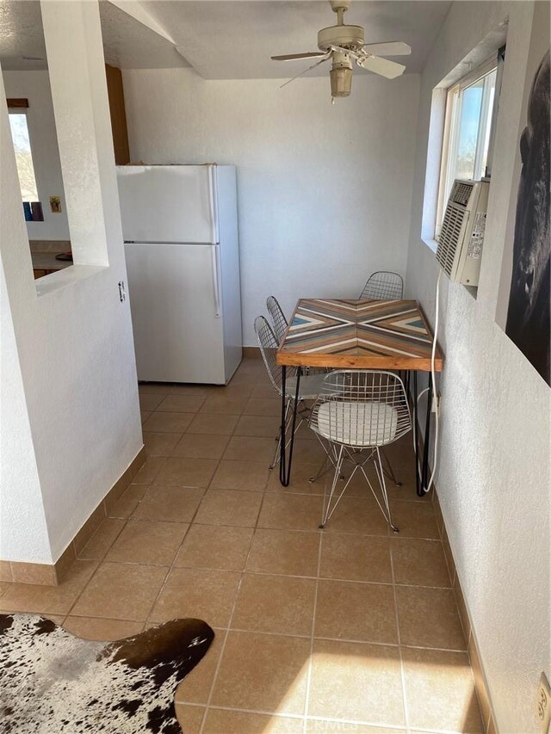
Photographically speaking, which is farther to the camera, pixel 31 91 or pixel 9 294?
pixel 31 91

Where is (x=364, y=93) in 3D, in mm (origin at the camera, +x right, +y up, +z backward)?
(700, 2152, -4215)

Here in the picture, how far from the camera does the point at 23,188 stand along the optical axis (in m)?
4.59

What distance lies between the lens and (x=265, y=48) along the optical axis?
3293mm

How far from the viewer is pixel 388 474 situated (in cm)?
302

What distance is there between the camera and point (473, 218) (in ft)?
6.36

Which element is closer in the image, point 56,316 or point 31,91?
point 56,316

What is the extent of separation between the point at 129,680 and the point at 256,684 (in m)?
0.43

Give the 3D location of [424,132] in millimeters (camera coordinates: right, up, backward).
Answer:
(1031, 1617, -3703)

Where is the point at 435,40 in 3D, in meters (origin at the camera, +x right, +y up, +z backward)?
(0.94, 1.93, -3.17)

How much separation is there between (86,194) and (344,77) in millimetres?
1306

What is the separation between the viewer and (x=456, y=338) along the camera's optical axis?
228 cm

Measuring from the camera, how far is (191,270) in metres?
4.04

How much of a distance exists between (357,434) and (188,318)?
2.13m

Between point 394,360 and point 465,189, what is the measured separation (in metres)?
0.79

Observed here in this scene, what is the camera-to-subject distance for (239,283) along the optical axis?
15.6 ft

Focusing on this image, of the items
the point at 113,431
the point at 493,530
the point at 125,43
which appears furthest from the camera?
the point at 125,43

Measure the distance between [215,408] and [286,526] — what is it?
1.51 meters

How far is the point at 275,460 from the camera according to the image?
3.19 m

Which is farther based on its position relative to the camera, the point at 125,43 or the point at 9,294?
the point at 125,43

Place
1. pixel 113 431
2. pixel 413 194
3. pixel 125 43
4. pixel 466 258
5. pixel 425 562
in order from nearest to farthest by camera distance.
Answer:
pixel 466 258 → pixel 425 562 → pixel 113 431 → pixel 125 43 → pixel 413 194

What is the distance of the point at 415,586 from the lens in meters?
2.19

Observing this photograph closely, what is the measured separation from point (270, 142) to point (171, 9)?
1822 mm
